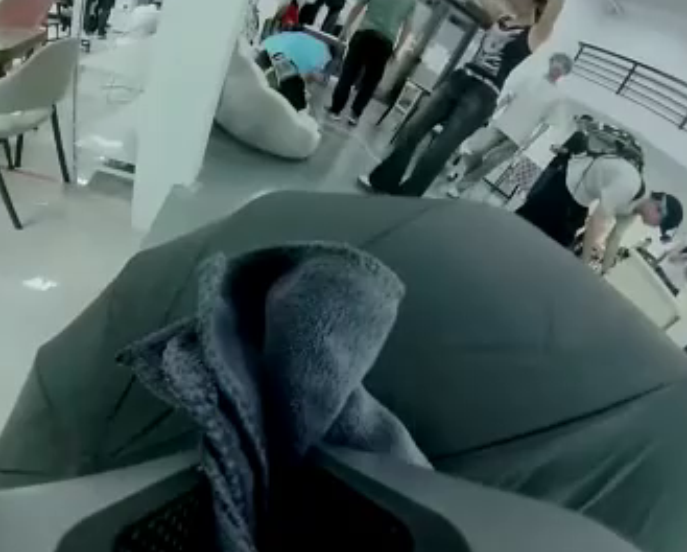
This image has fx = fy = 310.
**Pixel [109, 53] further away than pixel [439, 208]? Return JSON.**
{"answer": true}

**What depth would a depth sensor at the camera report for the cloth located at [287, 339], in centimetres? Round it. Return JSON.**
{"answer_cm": 9}

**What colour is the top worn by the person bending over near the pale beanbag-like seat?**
Bright blue

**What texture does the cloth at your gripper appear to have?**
Soft and fuzzy, like a towel

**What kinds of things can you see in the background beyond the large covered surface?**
People, chairs, a white pillar and a railing

